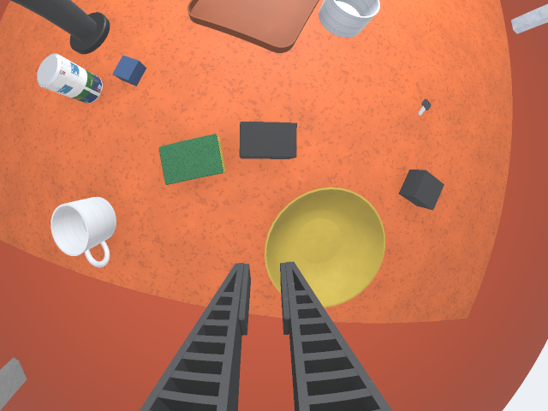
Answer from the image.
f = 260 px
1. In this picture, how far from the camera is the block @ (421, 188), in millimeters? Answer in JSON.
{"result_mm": 391}
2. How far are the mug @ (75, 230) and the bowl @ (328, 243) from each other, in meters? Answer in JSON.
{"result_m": 0.454}
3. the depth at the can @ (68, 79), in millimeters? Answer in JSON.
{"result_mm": 263}
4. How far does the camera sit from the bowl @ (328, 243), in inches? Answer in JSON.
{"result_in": 17.2}
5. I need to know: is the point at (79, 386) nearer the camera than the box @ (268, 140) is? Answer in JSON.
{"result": false}
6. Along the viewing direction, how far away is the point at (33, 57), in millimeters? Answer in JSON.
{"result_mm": 325}
